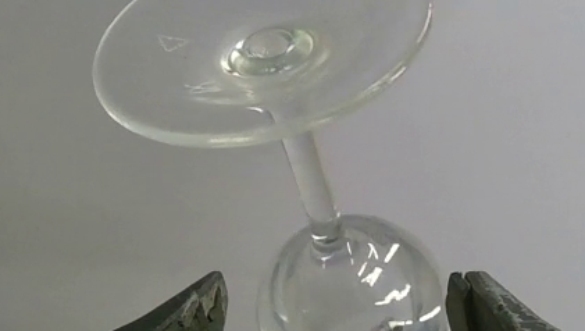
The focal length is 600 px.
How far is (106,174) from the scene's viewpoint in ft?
2.303

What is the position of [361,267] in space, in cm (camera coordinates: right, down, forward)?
(2.2, 3.1, 18.2)

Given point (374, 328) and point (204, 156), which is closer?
point (374, 328)

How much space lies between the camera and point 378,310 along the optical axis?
0.596 ft

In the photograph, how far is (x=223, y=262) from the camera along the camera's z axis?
0.679 meters

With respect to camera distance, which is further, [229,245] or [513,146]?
[229,245]

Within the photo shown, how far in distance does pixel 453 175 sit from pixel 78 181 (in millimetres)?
417

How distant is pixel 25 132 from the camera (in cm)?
71.9

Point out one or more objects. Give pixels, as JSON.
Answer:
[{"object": "wine glass", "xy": [355, 323]}]

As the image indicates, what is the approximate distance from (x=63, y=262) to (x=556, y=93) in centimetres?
57.7

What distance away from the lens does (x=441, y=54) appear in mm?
627

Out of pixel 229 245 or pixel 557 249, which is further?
pixel 229 245

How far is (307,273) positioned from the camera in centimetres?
18.2

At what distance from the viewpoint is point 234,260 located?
0.676 metres

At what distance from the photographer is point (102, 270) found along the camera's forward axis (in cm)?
70.5

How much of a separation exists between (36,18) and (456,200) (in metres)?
0.507

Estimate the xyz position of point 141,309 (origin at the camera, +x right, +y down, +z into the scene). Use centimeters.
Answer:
(-16.6, 16.2, 69.7)

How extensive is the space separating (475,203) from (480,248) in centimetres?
4.9
